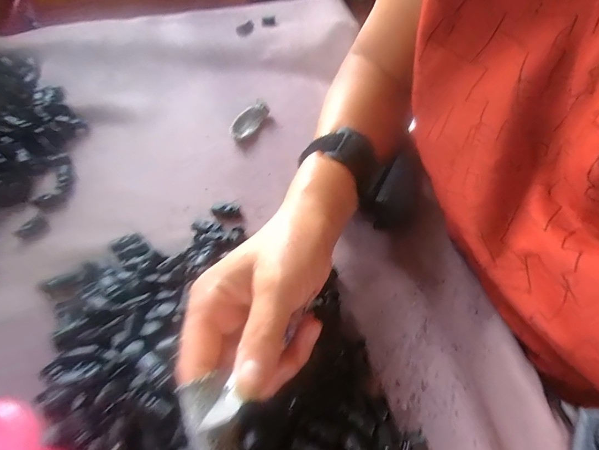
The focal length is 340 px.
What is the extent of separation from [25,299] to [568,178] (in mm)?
403

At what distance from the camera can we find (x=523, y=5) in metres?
0.16

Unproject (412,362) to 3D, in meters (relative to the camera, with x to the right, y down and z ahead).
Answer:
(0.083, 0.100, 0.239)

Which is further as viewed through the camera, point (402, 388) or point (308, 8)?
point (308, 8)

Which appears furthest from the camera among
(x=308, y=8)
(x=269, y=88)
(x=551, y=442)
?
(x=308, y=8)

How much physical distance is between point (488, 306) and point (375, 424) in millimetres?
125

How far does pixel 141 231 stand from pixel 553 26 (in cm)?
34.0

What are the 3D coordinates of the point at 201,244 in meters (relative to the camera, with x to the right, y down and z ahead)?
(-0.082, 0.017, 0.297)

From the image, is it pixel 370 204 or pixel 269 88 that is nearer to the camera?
pixel 370 204

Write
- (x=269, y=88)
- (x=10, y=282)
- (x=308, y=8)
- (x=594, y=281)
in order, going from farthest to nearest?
(x=308, y=8) → (x=269, y=88) → (x=10, y=282) → (x=594, y=281)

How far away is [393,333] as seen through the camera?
0.25m

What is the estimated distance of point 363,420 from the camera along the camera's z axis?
214 mm

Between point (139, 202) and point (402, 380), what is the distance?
28.8 cm

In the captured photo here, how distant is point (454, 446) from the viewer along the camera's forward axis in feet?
0.69

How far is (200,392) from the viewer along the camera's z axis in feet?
0.57

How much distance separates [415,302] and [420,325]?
1.8 centimetres

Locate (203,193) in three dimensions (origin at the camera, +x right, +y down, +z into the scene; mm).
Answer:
(-95, -32, 350)

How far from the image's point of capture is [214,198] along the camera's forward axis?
34.5 cm

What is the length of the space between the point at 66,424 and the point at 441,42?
32.9 centimetres

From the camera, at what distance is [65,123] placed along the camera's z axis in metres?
0.41

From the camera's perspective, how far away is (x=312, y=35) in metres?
0.44

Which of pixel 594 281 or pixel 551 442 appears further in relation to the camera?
pixel 551 442

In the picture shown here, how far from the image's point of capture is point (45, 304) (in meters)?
0.30
